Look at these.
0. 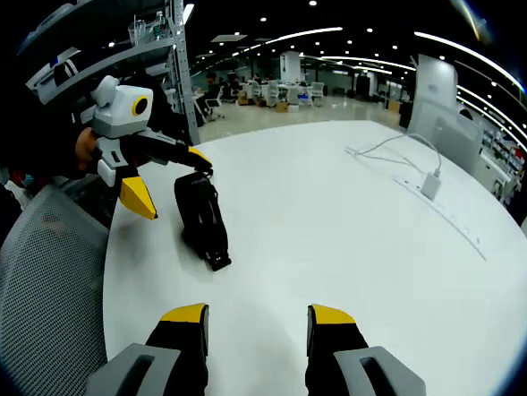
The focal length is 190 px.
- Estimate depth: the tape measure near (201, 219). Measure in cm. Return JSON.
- {"estimate_cm": 20.1}
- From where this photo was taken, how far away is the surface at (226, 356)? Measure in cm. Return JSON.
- {"estimate_cm": 12.1}
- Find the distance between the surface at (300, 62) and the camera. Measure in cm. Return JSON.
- {"estimate_cm": 447.4}
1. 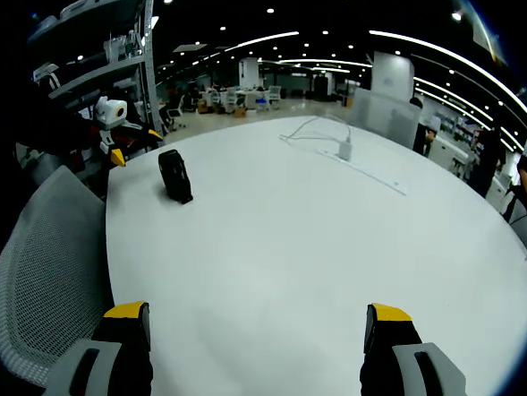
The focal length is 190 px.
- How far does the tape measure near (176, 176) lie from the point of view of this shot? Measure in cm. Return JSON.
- {"estimate_cm": 32.7}
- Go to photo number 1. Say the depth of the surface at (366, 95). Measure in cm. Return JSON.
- {"estimate_cm": 92.3}
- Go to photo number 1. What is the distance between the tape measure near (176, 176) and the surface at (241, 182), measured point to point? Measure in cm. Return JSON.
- {"estimate_cm": 12.5}
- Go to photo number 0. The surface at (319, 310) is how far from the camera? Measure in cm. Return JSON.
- {"estimate_cm": 8.4}
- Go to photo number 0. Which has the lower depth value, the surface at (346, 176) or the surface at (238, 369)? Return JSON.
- {"estimate": "surface at (238, 369)"}
